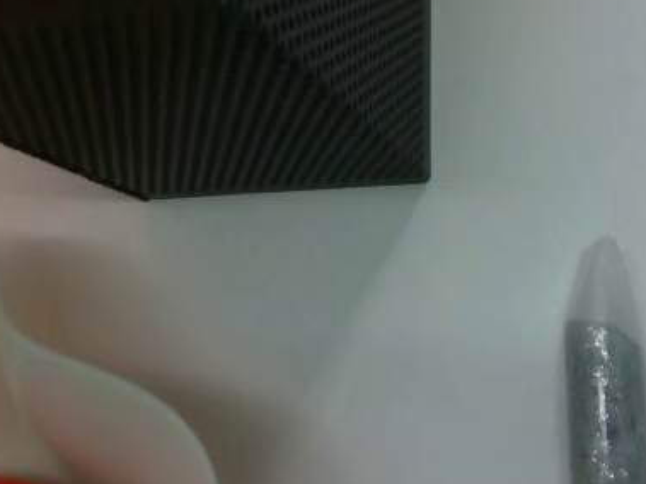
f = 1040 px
The depth at pixel <9, 392> is 21 cm.
Seen from the camera, of pixel <588, 414> and pixel <87, 246> the further one is pixel <87, 246>.
Pixel <420, 142> sits 21 cm from the camera.
The z-distance from the camera to pixel <161, 174> is 22 cm.
The estimated depth of pixel <578, 253> from the camera is 21 cm.
